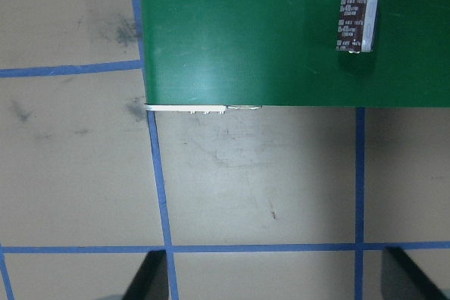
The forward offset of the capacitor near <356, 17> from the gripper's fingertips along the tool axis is 15.1 cm.
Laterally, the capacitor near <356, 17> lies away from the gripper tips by 8.2 cm right.
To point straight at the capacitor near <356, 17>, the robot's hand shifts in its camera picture up.
